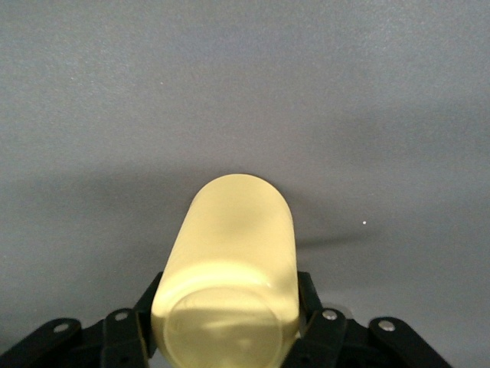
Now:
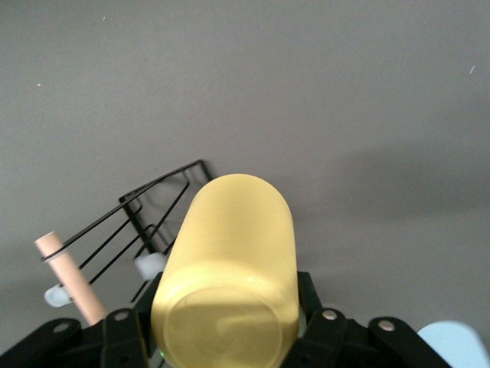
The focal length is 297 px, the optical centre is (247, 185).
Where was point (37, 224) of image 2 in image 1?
out of view
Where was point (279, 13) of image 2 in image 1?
[68, 98]
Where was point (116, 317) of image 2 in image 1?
on the gripper
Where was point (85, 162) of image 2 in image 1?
out of view
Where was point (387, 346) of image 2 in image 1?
on the gripper
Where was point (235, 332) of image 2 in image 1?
moved
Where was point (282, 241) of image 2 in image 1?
moved
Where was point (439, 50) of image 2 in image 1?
[315, 199]
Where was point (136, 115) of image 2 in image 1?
out of view
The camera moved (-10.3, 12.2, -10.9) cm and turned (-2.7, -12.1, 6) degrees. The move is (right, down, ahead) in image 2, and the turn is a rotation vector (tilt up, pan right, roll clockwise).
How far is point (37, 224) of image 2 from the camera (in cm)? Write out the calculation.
In image 1: out of view, so can't triangulate
Estimated depth: about 44.4 cm
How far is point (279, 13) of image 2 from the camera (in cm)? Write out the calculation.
In image 1: (68, 98)
Lens distortion: small
With the camera's turn undone = (68, 98) rotated by (2.7, 12.1, -6) degrees = (135, 106)
Disparity in x = 135 - 279 = -144 px
Pixels from centre = 135 - 247 = -112 px
Depth = (focal length * move right - pixels from centre * move ahead) / disparity = (297 * (-10.3) - (-112) * (-10.9)) / (-144) = (-3059.1 - 1220.8) / (-144) = -4279.9 / (-144) = 29.7 cm
